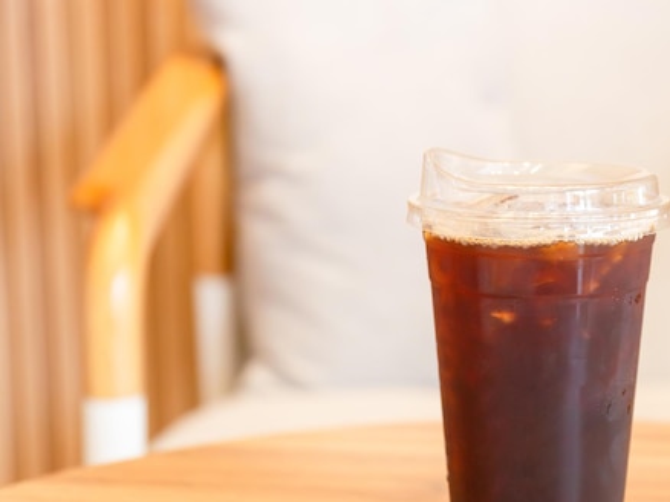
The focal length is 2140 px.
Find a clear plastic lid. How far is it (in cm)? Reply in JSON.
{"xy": [534, 201], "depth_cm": 85.0}
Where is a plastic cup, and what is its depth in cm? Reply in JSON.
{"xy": [536, 358], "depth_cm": 85.9}
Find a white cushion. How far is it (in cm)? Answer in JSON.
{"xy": [427, 409], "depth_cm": 138.1}
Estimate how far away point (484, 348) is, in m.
0.86
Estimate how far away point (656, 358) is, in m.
1.53
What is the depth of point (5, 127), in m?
1.74
